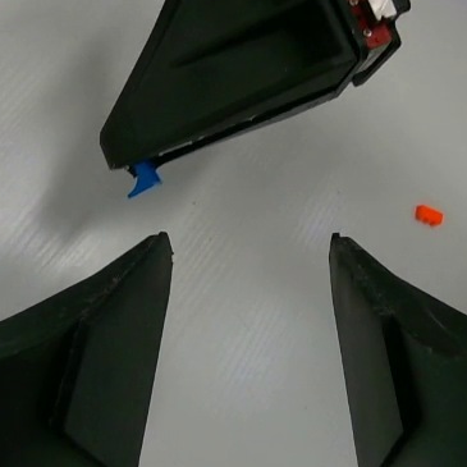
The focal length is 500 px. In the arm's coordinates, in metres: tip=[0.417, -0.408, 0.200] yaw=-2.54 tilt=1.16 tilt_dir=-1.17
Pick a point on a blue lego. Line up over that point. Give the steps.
Blue lego: at (147, 178)
Spot straight below the gripper: (133, 281)
Error right in the image ≈ -0.027 m (as if seen from straight overhead; perspective puts the point's pixel right of the landing spot)
Error up in the image ≈ 0.023 m
Image right, in the arm's axes = (cos(yaw), sin(yaw)) = (cos(-2.54), sin(-2.54)) = (-0.824, -0.566)
Image up, in the arm's axes = (-sin(yaw), cos(yaw)) = (0.566, -0.824)
Move = error right × image right + error up × image up = -0.027 × (-0.824, -0.566) + 0.023 × (0.566, -0.824) = (0.035, -0.004) m
New position = tip + move = (0.417, -0.408) + (0.035, -0.004) = (0.452, -0.412) m
Distance to move = √(0.035² + (-0.004)²) = 0.035 m
Lined up to begin with (within 0.02 m)? 0.035 ≥ 0.02, so no
